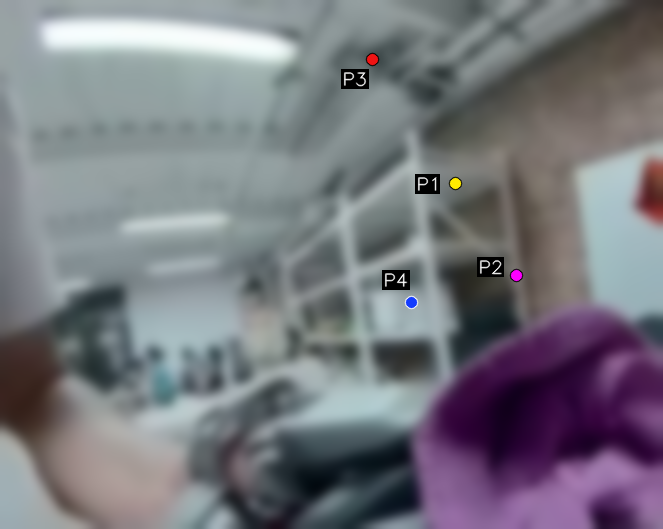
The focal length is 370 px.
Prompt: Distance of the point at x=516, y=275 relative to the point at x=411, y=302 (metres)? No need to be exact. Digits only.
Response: 0.6

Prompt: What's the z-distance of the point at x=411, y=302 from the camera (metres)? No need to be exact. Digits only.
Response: 2.1

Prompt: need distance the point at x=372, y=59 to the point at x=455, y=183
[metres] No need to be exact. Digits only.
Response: 1.0

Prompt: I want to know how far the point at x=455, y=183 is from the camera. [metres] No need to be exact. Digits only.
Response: 2.1

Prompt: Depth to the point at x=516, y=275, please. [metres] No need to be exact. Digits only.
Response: 1.8

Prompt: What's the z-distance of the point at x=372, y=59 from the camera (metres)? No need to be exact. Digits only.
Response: 2.4

